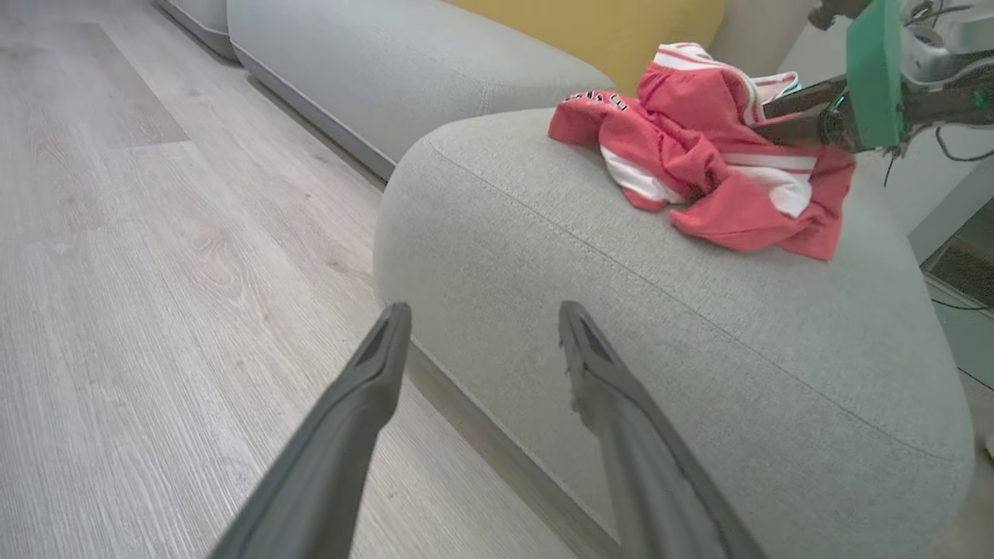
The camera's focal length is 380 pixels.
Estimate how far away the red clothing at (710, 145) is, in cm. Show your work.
True size ≈ 23.5 cm
Endpoints: (565, 101), (848, 187)
Size in the image = √((848 - 565)² + (187 - 101)²) = 296 px
Distance from the camera = focal length × true size / size in the image = 380 × 23.5 / 296 = 30.2 cm
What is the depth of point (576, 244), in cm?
30.1
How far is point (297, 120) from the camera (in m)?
1.101
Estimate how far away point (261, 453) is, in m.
0.427
